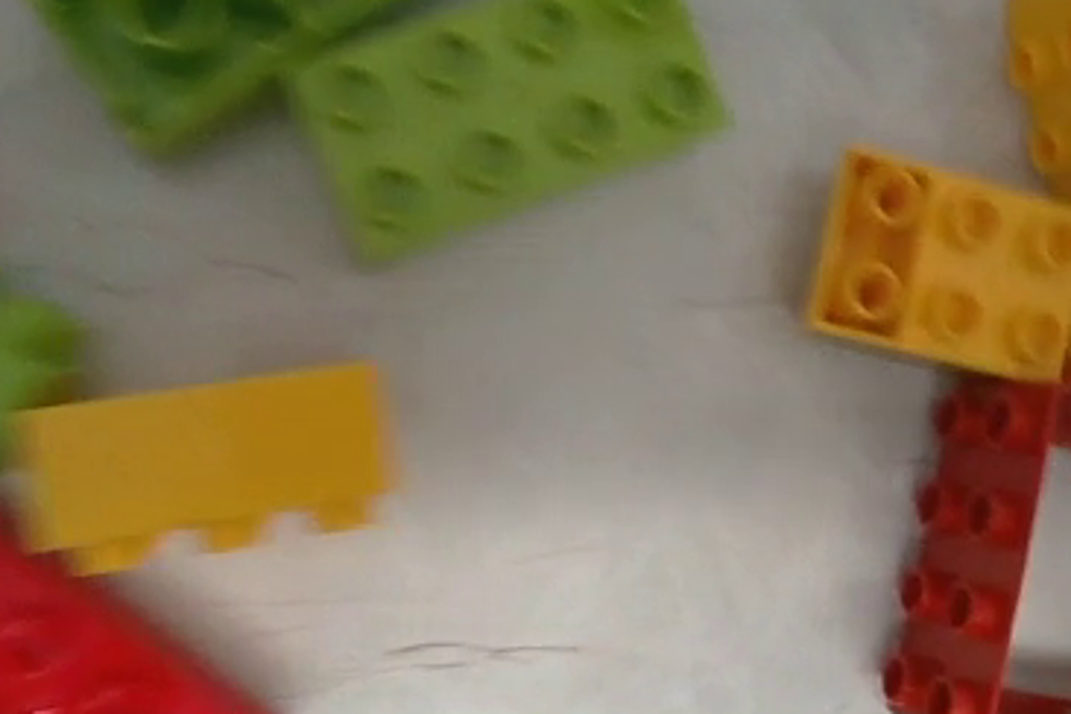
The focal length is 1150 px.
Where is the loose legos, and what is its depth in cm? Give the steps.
Position in the image: (510, 106)
Opposite edges: (326, 168), (693, 30)
Size in the image = sqrt((693 - 326)^2 + (168 - 30)^2) = 392 px
Real size ≈ 6.2 cm
Distance from the camera = focal length * real size / size in the image = 1150 * 6.2 / 392 = 18.2 cm
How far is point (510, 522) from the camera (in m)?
0.20
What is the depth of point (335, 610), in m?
0.19
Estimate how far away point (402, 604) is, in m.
0.20
